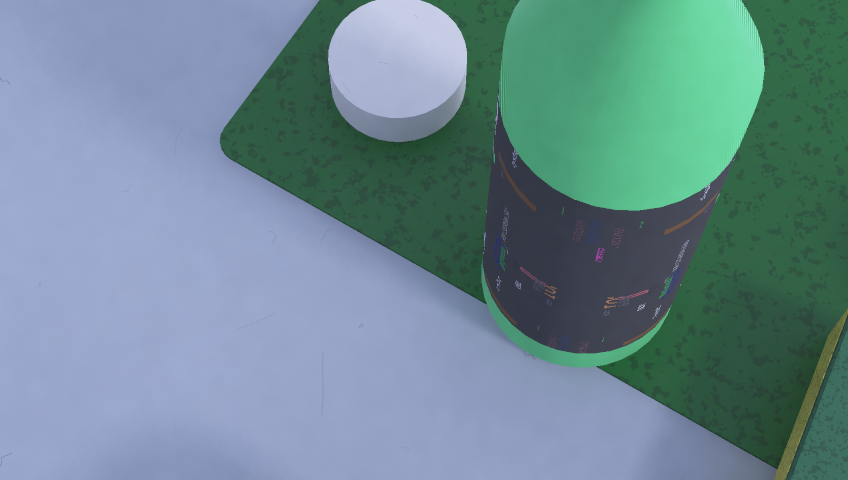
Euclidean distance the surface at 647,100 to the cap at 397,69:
7.7 inches
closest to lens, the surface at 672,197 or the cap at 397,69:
The surface at 672,197
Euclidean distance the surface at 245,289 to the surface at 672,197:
7.6 inches
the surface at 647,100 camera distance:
14.8 inches
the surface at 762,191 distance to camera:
22.0 inches
